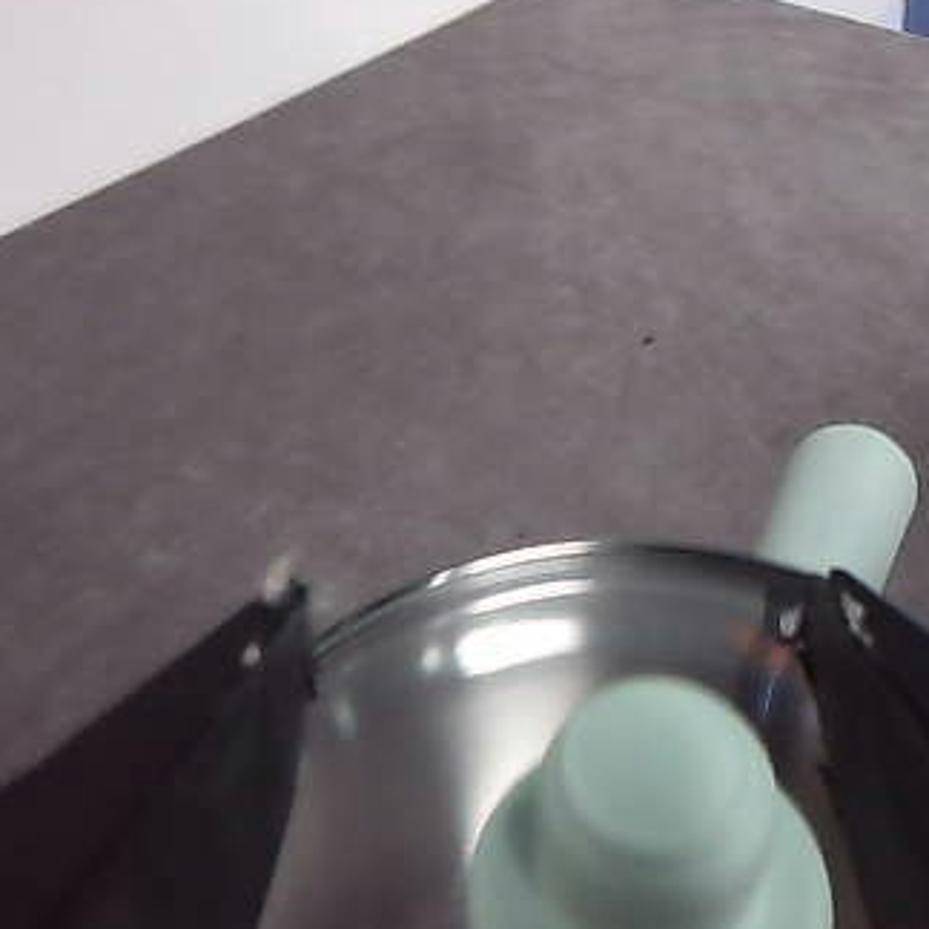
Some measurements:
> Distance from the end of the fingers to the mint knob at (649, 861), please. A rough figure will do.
5 cm
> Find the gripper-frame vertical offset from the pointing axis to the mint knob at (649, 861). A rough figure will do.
down by 5 cm
